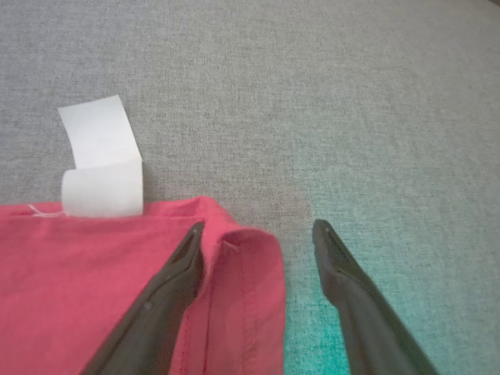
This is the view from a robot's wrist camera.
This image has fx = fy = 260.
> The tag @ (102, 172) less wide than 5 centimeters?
Yes.
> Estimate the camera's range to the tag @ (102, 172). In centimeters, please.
Approx. 10.0 centimeters.
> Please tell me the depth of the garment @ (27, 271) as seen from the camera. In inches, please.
Approx. 3.4 inches.
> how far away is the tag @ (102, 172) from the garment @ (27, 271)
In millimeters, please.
Approx. 43 millimeters.
